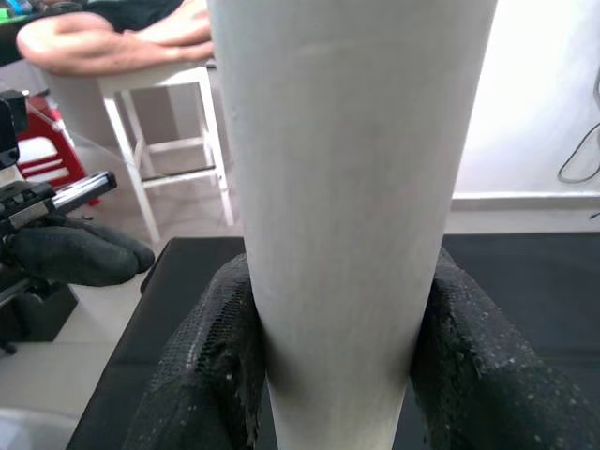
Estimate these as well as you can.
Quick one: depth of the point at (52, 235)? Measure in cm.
Around 20.4 centimetres.

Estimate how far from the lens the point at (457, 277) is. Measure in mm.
Close to 71 millimetres.

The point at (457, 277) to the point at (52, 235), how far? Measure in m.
Around 0.211 metres.

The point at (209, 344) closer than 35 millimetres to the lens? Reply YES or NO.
NO

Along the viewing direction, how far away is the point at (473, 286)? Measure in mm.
It's 69 millimetres away.

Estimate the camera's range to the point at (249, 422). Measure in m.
0.065 metres from the camera.

